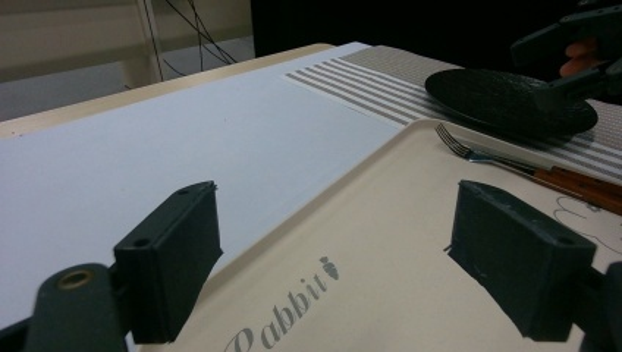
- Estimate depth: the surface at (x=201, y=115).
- Around 38.9 cm.
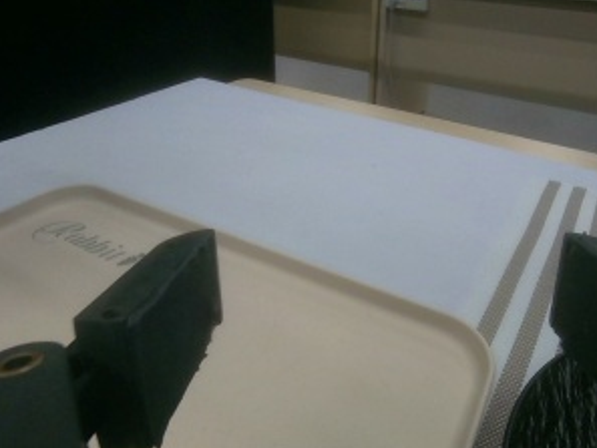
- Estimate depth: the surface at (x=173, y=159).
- Around 46.2 cm.
